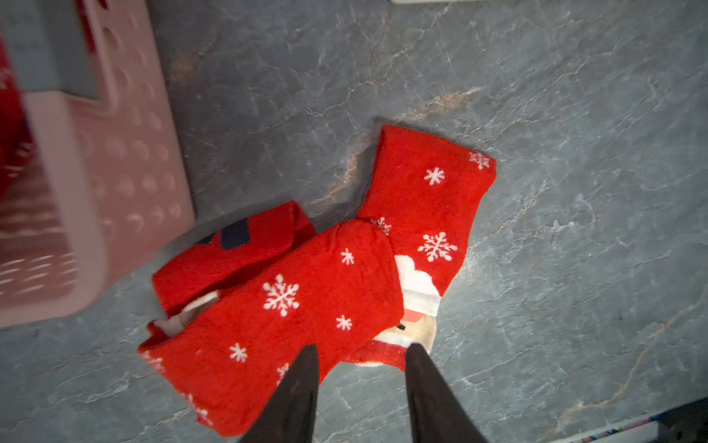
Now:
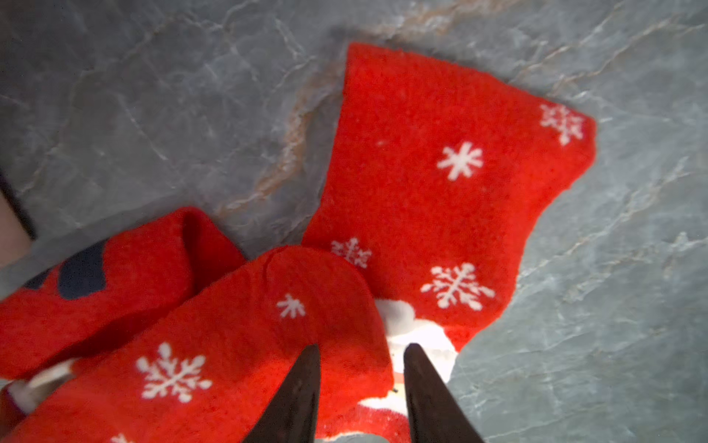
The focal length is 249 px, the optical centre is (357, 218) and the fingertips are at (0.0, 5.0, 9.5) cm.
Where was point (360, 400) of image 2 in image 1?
[383, 330]
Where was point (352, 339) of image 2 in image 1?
[381, 279]
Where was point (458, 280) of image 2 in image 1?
[438, 243]
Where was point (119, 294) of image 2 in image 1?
[253, 247]
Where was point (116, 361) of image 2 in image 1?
[252, 284]
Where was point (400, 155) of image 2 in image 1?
[407, 173]
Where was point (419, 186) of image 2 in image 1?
[415, 189]
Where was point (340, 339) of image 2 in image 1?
[374, 279]
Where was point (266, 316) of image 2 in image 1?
[334, 262]
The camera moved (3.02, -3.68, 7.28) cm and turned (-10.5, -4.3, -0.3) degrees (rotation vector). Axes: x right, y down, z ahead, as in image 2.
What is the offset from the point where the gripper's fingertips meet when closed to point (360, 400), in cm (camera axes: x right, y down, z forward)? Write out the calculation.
Match in image 1: (383, 330)
Lens distortion: small
Without the rotation = (383, 330) rotated by (10.5, 4.3, 0.3) degrees = (399, 280)
Disparity in y = 280 - 400 = -120 px
Pixels from centre = 280 - 218 = 62 px
Depth = (focal length · move down - pixels from centre · move ahead) / disparity = (249 · (-3.68) - 62 · 7.28) / (-120) = (-916.32 - 451.36) / (-120) = -1367.68 / (-120) = 11.4 cm
Right of the camera ≈ 0.2 cm
Down from the camera ≈ 7.8 cm
Offset = (right, down, depth) - fingertips = (0.2, 7.8, 11.4) - (0.0, 5.0, 9.5) = (0.2, 2.8, 1.9) cm
Between the fingers? no
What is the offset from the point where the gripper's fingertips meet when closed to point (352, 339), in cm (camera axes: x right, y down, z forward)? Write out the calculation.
Match in image 1: (381, 279)
Lens distortion: small
Without the rotation = (381, 279) rotated by (10.5, 4.3, 0.3) degrees = (399, 233)
Disparity in y = 233 - 339 = -106 px
Pixels from centre = 233 - 218 = 15 px
Depth = (focal length · move down - pixels from centre · move ahead) / disparity = (249 · (-3.68) - 15 · 7.28) / (-106) = (-916.32 - 109.2) / (-106) = -1025.52 / (-106) = 9.7 cm
Right of the camera ≈ -0.2 cm
Down from the camera ≈ 4.4 cm
Offset = (right, down, depth) - fingertips = (-0.2, 4.4, 9.7) - (0.0, 5.0, 9.5) = (-0.2, -0.6, 0.2) cm
Between the fingers? yes
